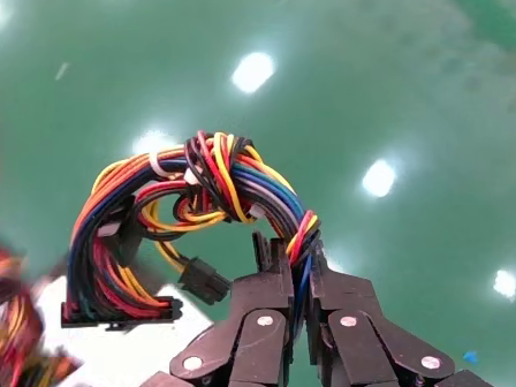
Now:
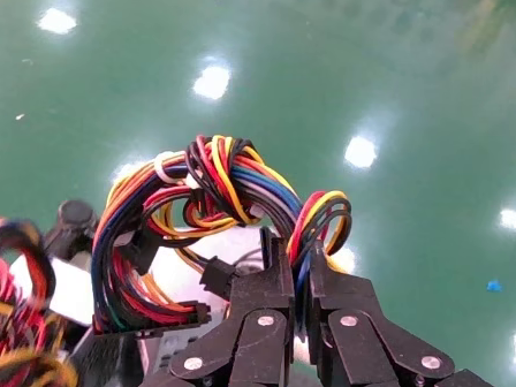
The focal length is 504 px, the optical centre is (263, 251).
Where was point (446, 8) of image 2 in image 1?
[498, 64]
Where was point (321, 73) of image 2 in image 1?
[362, 98]
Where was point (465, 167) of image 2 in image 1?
[474, 227]
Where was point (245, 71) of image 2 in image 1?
[289, 78]
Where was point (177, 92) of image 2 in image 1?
[219, 82]
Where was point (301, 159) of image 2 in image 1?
[320, 179]
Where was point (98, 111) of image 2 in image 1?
[137, 81]
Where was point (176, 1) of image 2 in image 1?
out of view
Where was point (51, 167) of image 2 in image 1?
[77, 126]
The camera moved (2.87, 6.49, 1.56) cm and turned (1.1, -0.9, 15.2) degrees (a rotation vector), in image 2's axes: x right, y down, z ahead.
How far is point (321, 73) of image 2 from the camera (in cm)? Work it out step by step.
Same point in image 1: (362, 98)
Lens distortion: small
Without the rotation = (362, 98) rotated by (-1.1, 0.9, -15.2) degrees = (327, 87)
Shift in y = 87 - 73 = 14 px
Pixels from centre = 87 - 251 = -164 px
Depth = (focal length * move down - pixels from centre * move ahead) / shift = (504 * 6.49 - (-164) * 1.56) / 14 = (3270.96 - (-255.84)) / 14 = 3526.8 / 14 = 251.9 cm
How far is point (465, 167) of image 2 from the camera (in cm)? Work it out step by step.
Same point in image 1: (474, 227)
Lens distortion: small
Without the rotation = (474, 227) rotated by (-1.1, 0.9, -15.2) degrees = (470, 181)
Shift in y = 181 - 167 = 14 px
Pixels from centre = 181 - 251 = -70 px
Depth = (focal length * move down - pixels from centre * move ahead) / shift = (504 * 6.49 - (-70) * 1.56) / 14 = (3270.96 - (-109.2)) / 14 = 3380.16 / 14 = 241.4 cm
